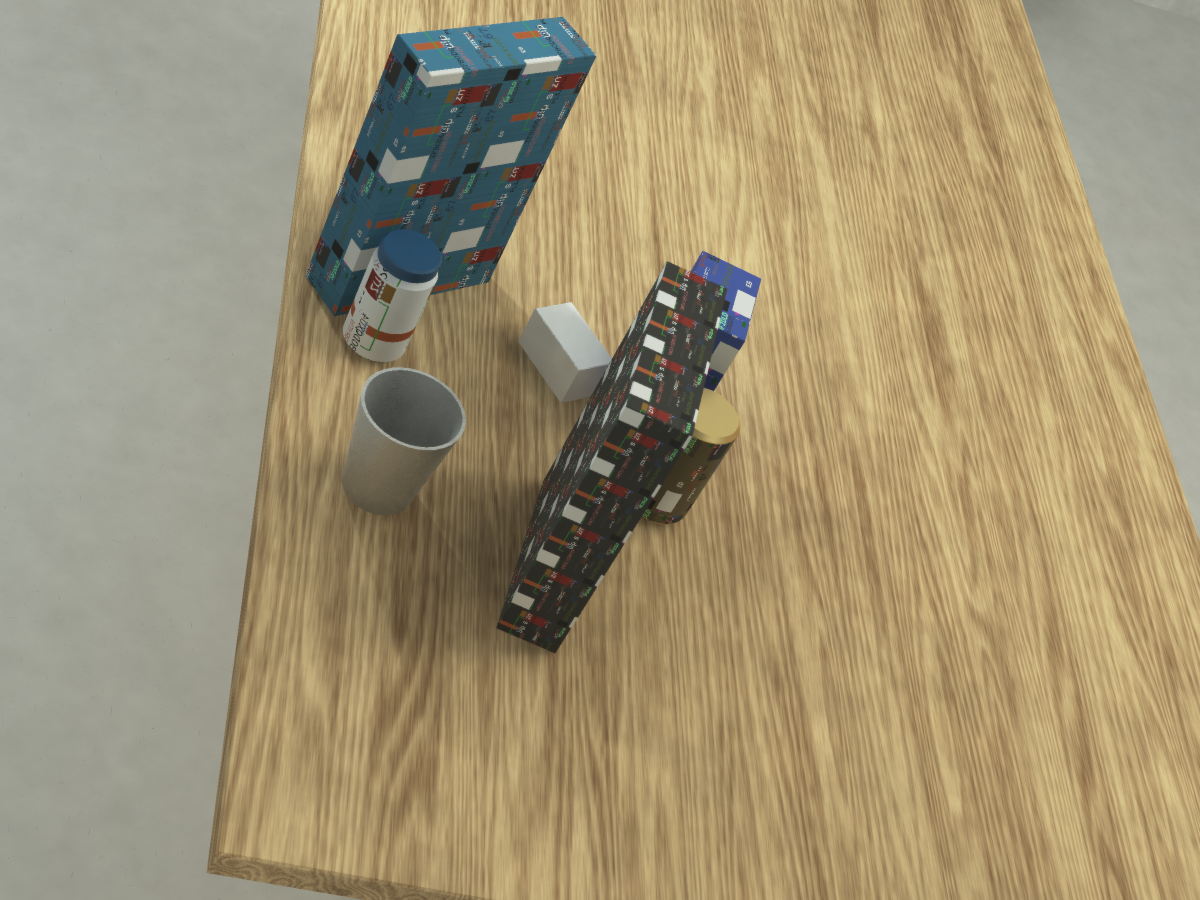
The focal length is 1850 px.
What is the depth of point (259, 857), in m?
1.304
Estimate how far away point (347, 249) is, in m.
1.653
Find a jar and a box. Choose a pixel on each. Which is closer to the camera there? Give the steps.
Jar: at (392, 295), depth ≈ 161.3 cm
Box: at (615, 457), depth ≈ 137.3 cm
Depths: 137.3 < 161.3
Closer to the camera: box
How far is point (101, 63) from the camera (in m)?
2.894
